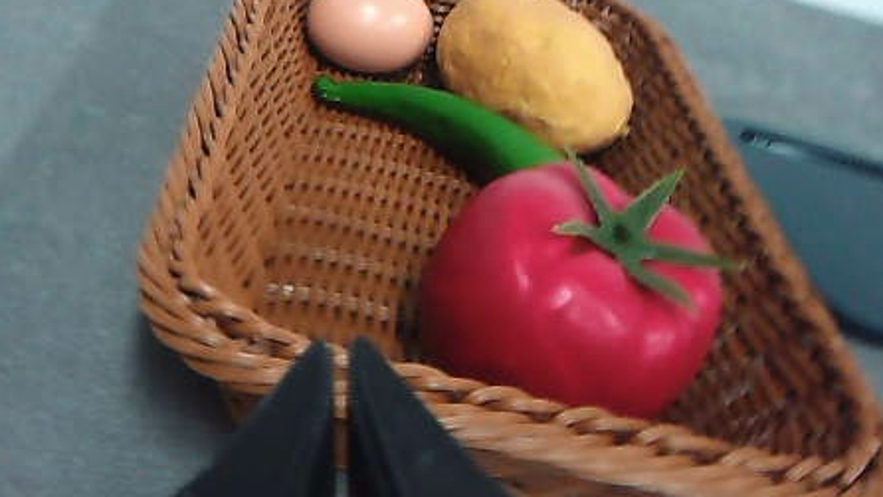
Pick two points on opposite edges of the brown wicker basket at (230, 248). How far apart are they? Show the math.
Real size: about 19.8 cm
Edge pixels: (186, 120), (848, 350)
Apparent size = sqrt((848 - 186)^2 + (350 - 120)^2) = 701 px
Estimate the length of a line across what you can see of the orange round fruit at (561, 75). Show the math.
Real size: about 9.0 cm
Edge pixels: (449, 14), (631, 114)
Apparent size = sqrt((631 - 449)^2 + (114 - 14)^2) = 208 px
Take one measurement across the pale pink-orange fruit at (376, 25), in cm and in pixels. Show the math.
Real size: about 5.7 cm
Edge pixels: (307, 25), (432, 25)
Apparent size = 432 - 307 = 125 px
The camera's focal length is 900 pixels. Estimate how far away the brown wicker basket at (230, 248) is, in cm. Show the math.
Depth = focal length * real size / apparent size = 900 * 19.8 / 701 = 25.4 cm
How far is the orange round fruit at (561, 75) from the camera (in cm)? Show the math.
Depth = focal length * real size / apparent size = 900 * 9.0 / 208 = 38.9 cm
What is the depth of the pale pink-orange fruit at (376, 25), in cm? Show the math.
Depth = focal length * real size / apparent size = 900 * 5.7 / 125 = 41.0 cm
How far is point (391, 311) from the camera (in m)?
0.296
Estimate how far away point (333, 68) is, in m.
0.419
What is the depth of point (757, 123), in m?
0.529
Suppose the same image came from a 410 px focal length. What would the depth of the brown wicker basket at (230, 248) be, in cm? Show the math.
Depth = focal length * real size / apparent size = 410 * 19.8 / 701 = 11.6 cm
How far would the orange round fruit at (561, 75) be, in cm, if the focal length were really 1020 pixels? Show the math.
Depth = focal length * real size / apparent size = 1020 * 9.0 / 208 = 44.1 cm
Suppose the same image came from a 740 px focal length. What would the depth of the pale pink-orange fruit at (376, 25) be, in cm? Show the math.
Depth = focal length * real size / apparent size = 740 * 5.7 / 125 = 33.7 cm
